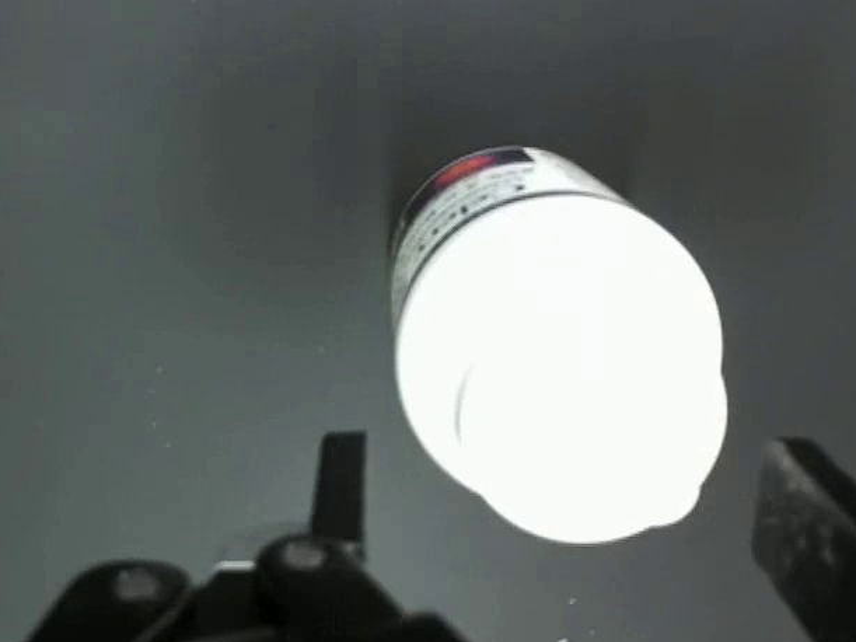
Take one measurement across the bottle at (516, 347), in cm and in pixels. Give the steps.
Physical span ~ 5.3 cm
Opposite edges: (394, 354), (723, 336)
Apparent span = sqrt((723 - 394)**2 + (354 - 336)**2) = 329 px
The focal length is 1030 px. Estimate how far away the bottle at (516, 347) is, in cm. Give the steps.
Depth = focal length * physical span / apparent span = 1030 * 5.3 / 329 = 16.6 cm
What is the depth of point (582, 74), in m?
0.23
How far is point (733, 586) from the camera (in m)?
0.28
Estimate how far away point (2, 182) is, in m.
0.24
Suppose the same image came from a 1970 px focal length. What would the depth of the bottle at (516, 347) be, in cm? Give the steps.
Depth = focal length * physical span / apparent span = 1970 * 5.3 / 329 = 31.7 cm
